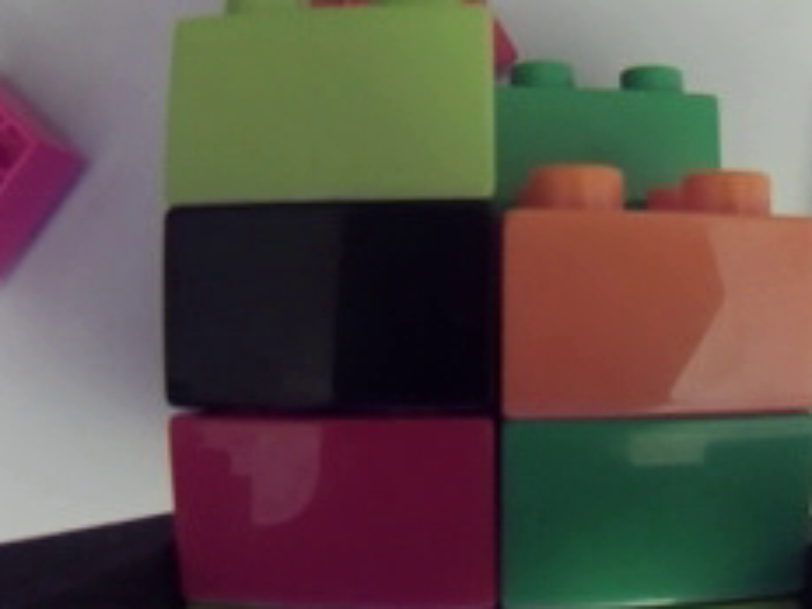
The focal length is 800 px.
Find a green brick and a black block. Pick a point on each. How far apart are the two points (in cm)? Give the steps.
Green brick: pixel (656, 509), depth ≈ 7.8 cm
Black block: pixel (330, 299), depth ≈ 7.6 cm
Difference in the image plane ≈ 3.9 cm
Depth difference = 7.8 − 7.6 = 0.2 cm
Total distance = √(difference in the image plane² + depth difference²) = √(3.9² + 0.2²) = 3.9 cm
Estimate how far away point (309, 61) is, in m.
0.075
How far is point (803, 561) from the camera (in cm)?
8.0
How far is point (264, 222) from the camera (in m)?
0.076
